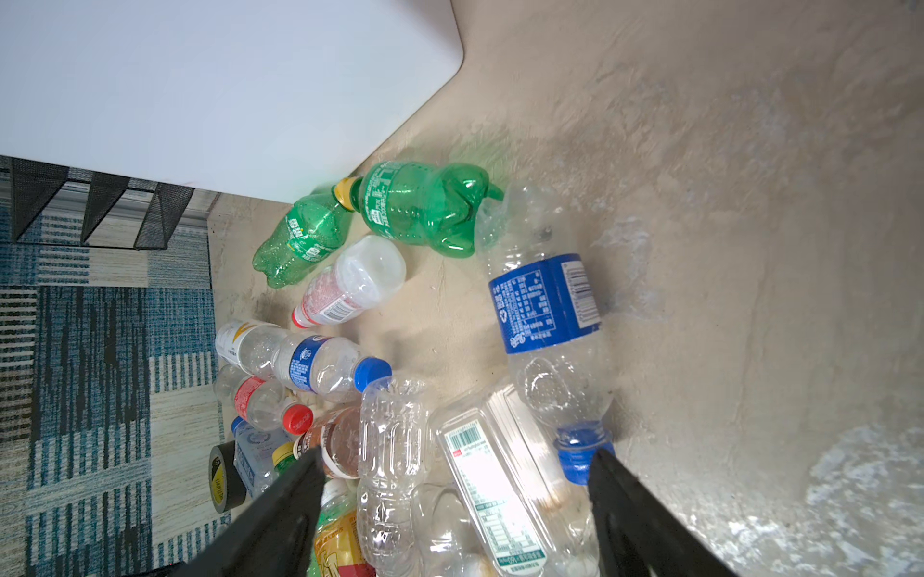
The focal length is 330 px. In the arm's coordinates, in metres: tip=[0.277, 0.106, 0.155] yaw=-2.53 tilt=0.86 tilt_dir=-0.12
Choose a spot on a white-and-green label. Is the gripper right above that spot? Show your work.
White-and-green label: at (505, 521)
Where the gripper would land: (572, 401)
Error right in the image ~ -0.033 m
Error up in the image ~ -0.063 m
Image right, in the arm's axes = (cos(yaw), sin(yaw)) = (cos(-2.53), sin(-2.53)) = (-0.819, -0.574)
Image up, in the arm's axes = (-sin(yaw), cos(yaw)) = (0.574, -0.819)
Move = error right * image right + error up * image up = -0.033 * (-0.819, -0.574) + (-0.063) * (0.574, -0.819) = (-0.009, 0.071) m
Goal = tip + move = (0.277, 0.106) + (-0.009, 0.071) = (0.268, 0.177) m
Distance to move = sqrt((-0.009)**2 + 0.071**2) = 0.072 m
Lined up (within 0.02 m)? 0.072 >= 0.02, so no
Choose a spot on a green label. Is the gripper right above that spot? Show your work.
Green label: at (377, 185)
Where the gripper would land: (572, 401)
Error right in the image ~ -0.139 m
Error up in the image ~ 0.131 m
Image right, in the arm's axes = (cos(yaw), sin(yaw)) = (cos(-2.53), sin(-2.53)) = (-0.819, -0.574)
Image up, in the arm's axes = (-sin(yaw), cos(yaw)) = (0.574, -0.819)
Move = error right * image right + error up * image up = -0.139 * (-0.819, -0.574) + 0.131 * (0.574, -0.819) = (0.189, -0.028) m
Goal = tip + move = (0.277, 0.106) + (0.189, -0.028) = (0.466, 0.078) m
Distance to move = sqrt(0.189**2 + (-0.028)**2) = 0.191 m
Lined up (within 0.02 m)? 0.191 >= 0.02, so no
